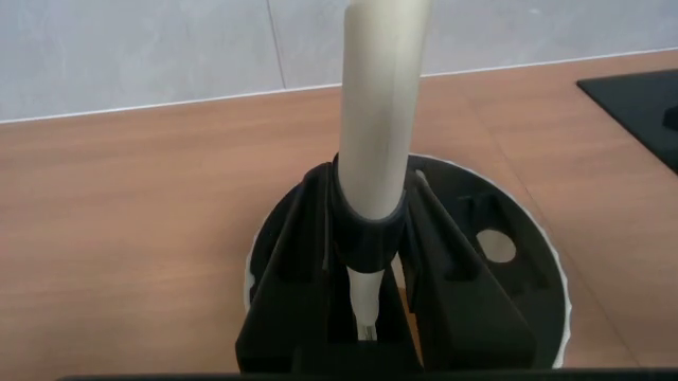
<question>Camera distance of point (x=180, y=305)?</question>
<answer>The depth is 37.1 cm.</answer>
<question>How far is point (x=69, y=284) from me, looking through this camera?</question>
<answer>That's 39.3 cm.</answer>
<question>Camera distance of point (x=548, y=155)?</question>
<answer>About 53.3 cm from the camera.</answer>
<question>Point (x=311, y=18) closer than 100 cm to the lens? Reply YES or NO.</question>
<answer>YES</answer>
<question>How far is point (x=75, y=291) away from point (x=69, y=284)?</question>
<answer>Close to 1.7 cm.</answer>
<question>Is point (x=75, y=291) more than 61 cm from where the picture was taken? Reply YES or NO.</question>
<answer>NO</answer>
